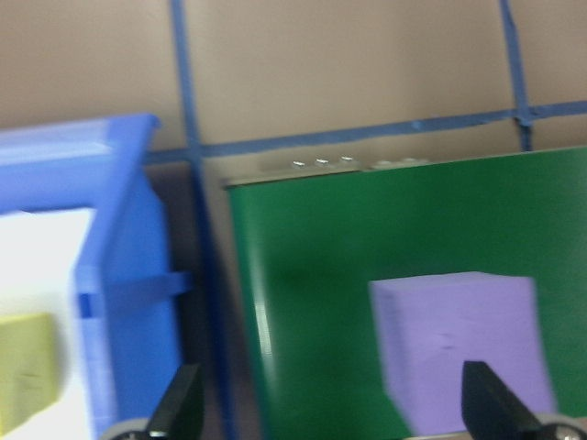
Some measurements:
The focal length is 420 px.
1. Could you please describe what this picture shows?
A purple block sits on a green surface beside a blue-rimmed container holding a yellowish block, with a tan surface marked by blue lines behind them and dark gripper tips at the bottom edge.
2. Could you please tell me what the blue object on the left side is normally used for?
It looks like a bin or tray, which is normally used for holding things.
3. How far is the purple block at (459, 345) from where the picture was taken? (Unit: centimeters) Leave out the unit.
21.1
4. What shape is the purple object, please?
Roughly a cube.
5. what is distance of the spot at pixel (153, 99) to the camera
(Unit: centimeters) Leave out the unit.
31.1
